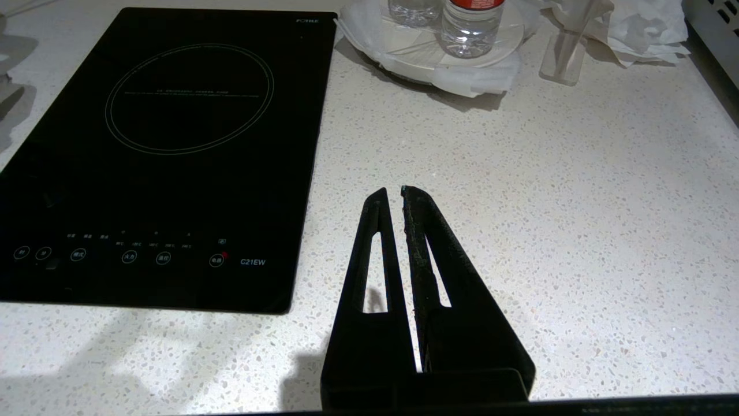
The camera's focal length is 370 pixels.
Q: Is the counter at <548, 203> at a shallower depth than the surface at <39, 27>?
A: yes
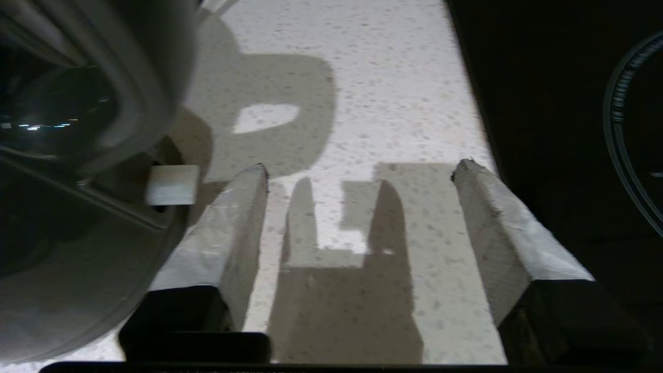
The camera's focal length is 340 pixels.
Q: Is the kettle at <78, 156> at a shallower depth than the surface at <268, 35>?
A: yes
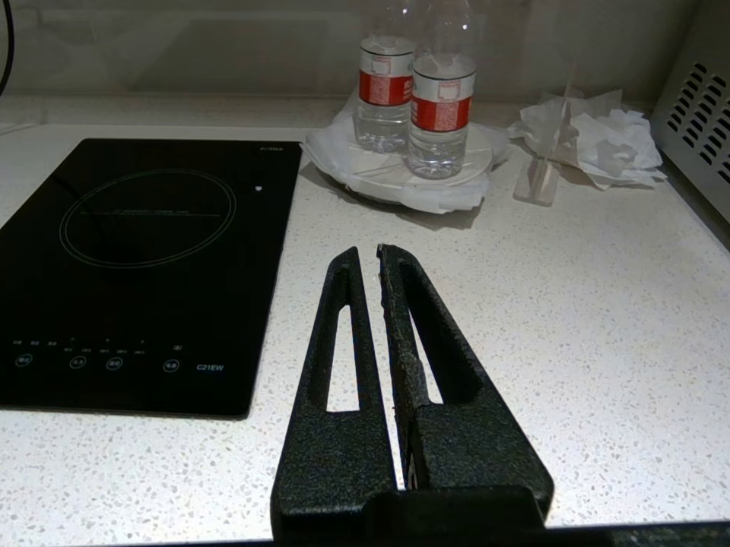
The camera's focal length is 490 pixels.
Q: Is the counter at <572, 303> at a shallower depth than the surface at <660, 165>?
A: yes
